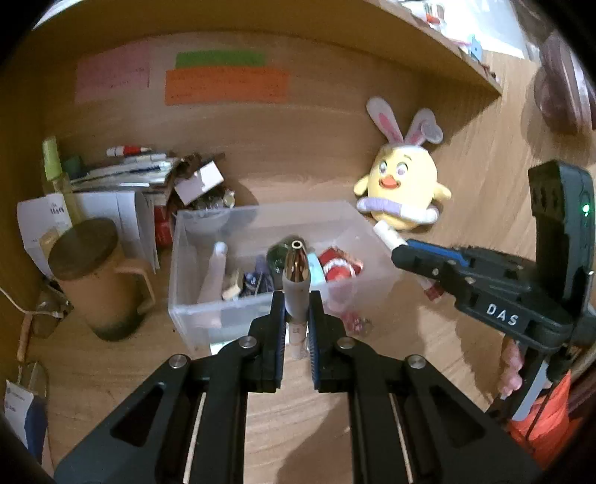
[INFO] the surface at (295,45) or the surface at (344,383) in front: the surface at (344,383)
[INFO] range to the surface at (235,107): 0.325m
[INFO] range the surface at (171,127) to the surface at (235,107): 0.112m
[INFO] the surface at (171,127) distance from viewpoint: 0.301m
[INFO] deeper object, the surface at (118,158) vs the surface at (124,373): the surface at (118,158)
